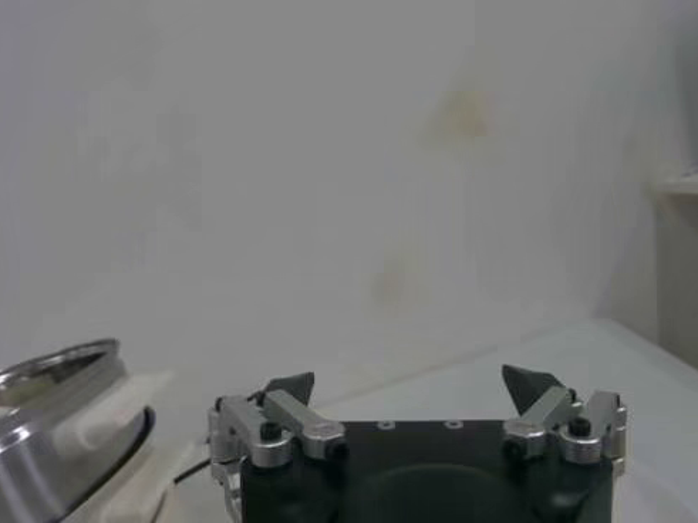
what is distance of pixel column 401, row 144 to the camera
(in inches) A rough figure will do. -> 24
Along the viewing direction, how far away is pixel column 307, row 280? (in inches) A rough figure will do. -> 25
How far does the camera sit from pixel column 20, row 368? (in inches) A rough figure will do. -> 19
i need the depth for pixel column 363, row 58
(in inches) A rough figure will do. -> 23
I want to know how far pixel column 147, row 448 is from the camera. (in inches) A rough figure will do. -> 15
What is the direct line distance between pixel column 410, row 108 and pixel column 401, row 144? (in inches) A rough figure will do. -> 2
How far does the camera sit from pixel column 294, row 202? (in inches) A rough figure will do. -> 24
